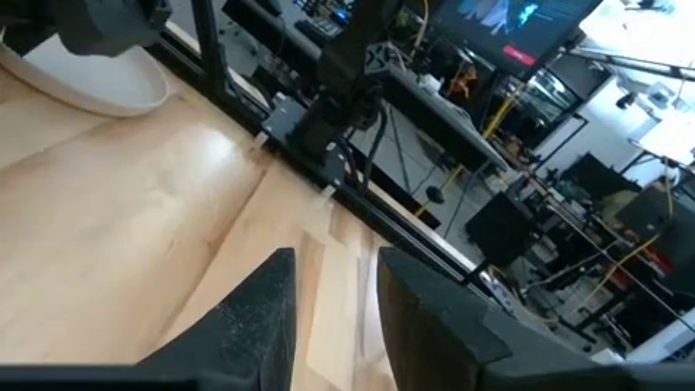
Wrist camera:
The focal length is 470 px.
Say which is more distant from the camera: the surface at (169, 89) or the surface at (653, 95). Reply in plain English. It's the surface at (653, 95).
